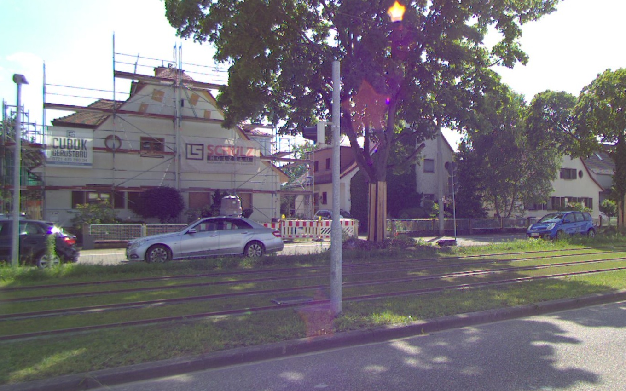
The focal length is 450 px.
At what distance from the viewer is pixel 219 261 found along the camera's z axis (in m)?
12.8

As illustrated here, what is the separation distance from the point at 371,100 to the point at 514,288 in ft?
30.6

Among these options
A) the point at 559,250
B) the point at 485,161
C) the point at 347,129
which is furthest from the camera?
the point at 485,161

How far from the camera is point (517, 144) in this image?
98.9ft

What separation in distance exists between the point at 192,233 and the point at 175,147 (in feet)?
47.3

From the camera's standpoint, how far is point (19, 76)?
1169 cm

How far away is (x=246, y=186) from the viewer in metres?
28.3

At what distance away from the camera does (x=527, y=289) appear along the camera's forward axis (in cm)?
774

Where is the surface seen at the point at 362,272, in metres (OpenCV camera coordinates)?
(1.20, 1.78, 10.85)

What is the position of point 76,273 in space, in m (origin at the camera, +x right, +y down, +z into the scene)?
(-5.47, 1.73, 11.21)

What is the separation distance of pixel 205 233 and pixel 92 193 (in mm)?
14448

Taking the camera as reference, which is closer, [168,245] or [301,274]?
[301,274]

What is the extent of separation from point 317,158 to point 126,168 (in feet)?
48.4

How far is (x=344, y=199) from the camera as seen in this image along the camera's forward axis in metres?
32.2

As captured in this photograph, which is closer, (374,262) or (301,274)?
(301,274)

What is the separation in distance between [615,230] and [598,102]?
6.67 metres

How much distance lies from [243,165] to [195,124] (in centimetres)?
365

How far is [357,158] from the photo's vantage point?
17618mm

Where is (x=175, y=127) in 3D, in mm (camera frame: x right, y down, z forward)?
(-7951, -3832, 27578)

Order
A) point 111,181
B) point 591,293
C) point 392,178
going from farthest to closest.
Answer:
1. point 392,178
2. point 111,181
3. point 591,293

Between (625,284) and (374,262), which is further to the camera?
(374,262)

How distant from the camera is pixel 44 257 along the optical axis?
12.0 meters

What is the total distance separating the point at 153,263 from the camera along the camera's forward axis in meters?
12.3
